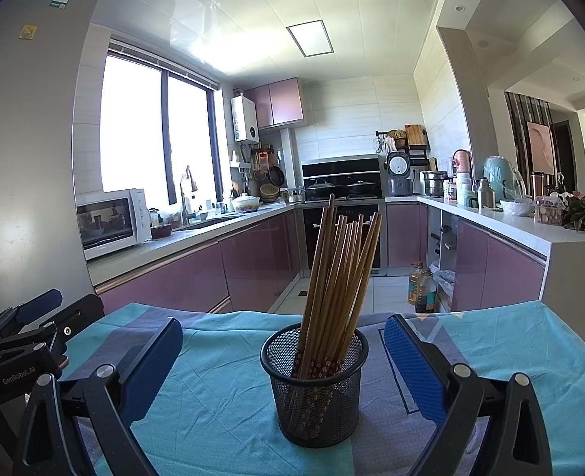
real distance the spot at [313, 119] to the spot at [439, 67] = 1.65 m
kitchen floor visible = Yes
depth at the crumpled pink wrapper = Not in view
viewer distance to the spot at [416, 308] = 1.67 m
